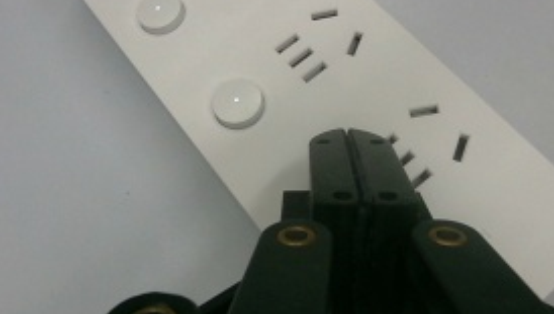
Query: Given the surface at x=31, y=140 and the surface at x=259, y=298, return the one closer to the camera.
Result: surface at x=259, y=298
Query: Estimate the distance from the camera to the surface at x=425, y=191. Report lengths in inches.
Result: 4.3
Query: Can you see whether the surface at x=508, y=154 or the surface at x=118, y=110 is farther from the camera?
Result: surface at x=118, y=110
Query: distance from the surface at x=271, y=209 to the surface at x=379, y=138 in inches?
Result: 1.3
